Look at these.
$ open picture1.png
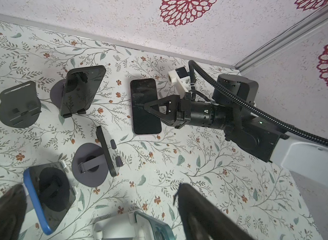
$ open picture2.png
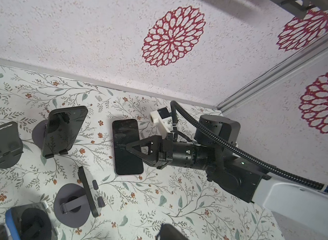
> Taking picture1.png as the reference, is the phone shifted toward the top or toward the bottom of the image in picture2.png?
toward the bottom
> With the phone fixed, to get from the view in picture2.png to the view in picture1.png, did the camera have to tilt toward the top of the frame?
no
